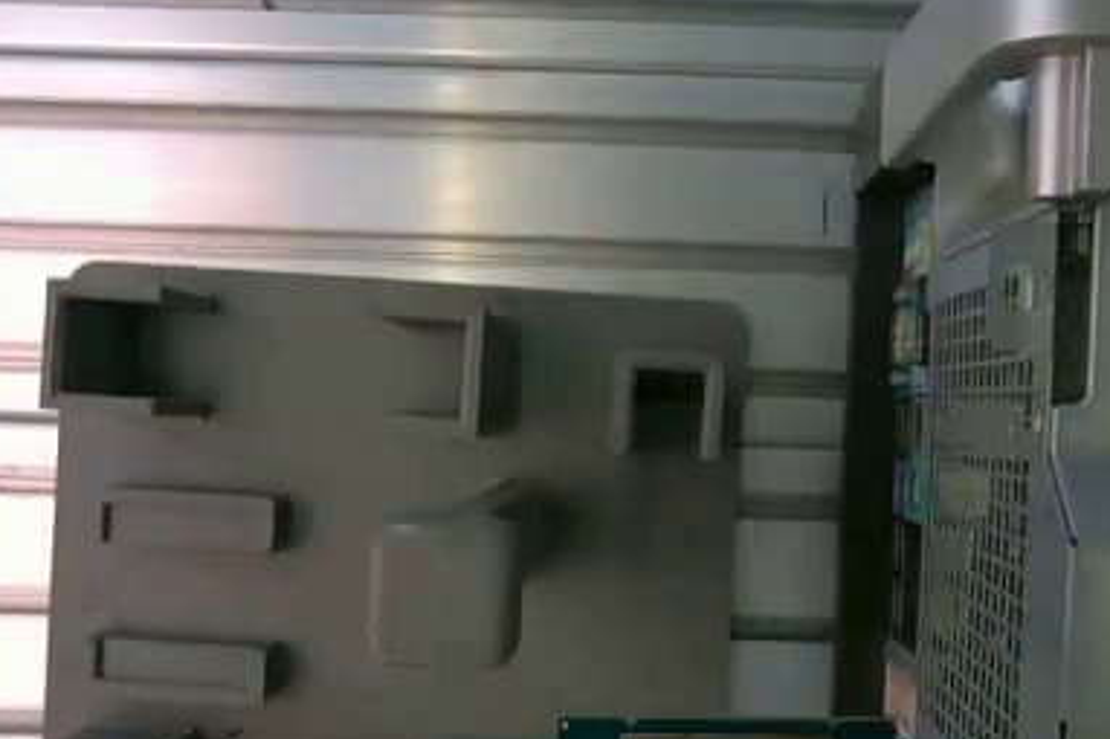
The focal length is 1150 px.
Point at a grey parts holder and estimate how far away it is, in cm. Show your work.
Location: (308, 598)
Edge pixels: (53, 585), (727, 623)
Apparent size = √((727 - 53)² + (623 - 585)²) = 675 px
Real size ≈ 21.5 cm
Depth = focal length · real size / apparent size = 1150 · 21.5 / 675 = 36.6 cm
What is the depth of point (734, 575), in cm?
37.1
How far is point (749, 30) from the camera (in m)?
0.367
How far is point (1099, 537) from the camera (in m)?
0.203
